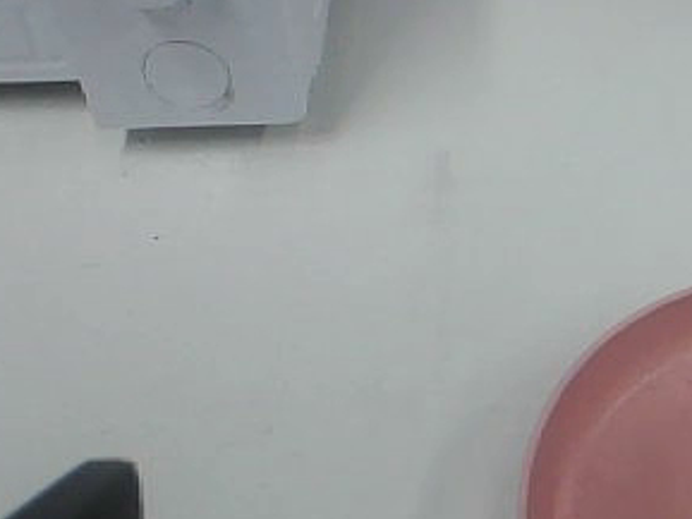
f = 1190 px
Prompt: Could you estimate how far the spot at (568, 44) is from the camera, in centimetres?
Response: 57.0 cm.

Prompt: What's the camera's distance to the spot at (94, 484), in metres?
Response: 0.112 m.

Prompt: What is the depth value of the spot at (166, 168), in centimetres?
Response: 54.1 cm.

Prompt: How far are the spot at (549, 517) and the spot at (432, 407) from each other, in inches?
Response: 2.6 in.

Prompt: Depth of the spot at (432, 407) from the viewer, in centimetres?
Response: 43.6 cm.

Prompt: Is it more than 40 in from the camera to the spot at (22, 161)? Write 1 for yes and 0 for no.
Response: 0

